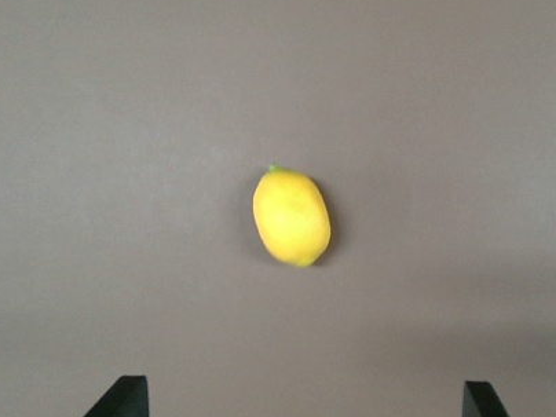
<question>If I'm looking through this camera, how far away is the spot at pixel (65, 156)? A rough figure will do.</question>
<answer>0.53 metres</answer>
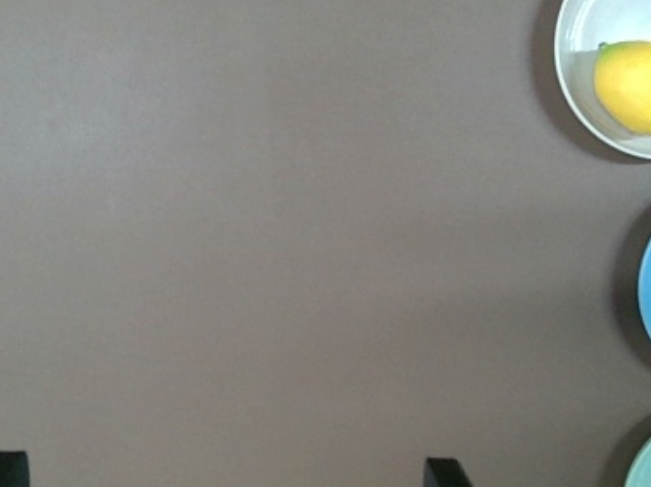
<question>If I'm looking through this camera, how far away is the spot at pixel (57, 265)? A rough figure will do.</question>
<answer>0.60 metres</answer>
